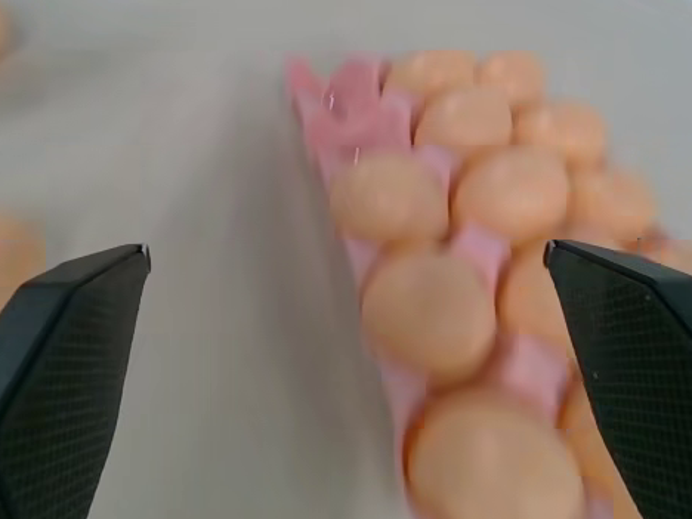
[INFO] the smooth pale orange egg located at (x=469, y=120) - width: 4.0 cm
